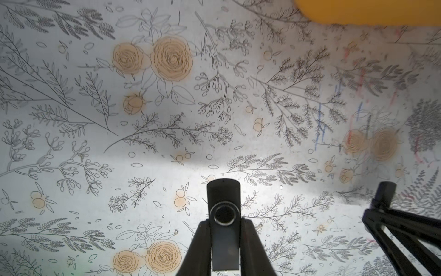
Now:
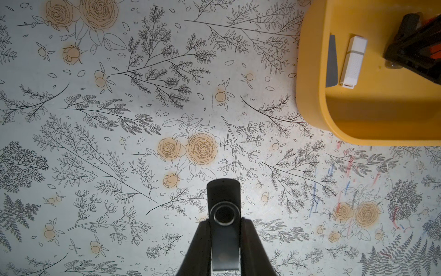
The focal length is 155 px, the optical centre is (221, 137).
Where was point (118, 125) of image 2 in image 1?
[55, 24]
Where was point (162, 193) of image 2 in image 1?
[124, 122]
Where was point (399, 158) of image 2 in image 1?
[419, 71]
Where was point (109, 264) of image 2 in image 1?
[59, 223]
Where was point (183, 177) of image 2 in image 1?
[150, 99]
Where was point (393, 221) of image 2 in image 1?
[415, 153]
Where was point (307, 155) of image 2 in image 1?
[308, 67]
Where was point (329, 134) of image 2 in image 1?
[333, 38]
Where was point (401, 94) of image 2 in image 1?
out of view
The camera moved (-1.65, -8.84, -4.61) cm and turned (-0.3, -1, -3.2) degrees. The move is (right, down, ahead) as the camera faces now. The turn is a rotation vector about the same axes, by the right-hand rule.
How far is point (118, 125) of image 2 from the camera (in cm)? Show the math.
Match in image 1: (55, 24)
Lens distortion: small, but non-square pixels can throw off triangulation
Depth by eye ≈ 18.5 cm
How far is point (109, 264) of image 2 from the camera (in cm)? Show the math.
Match in image 1: (59, 223)
Lens distortion: small, but non-square pixels can throw off triangulation
Depth by eye ≈ 20.9 cm
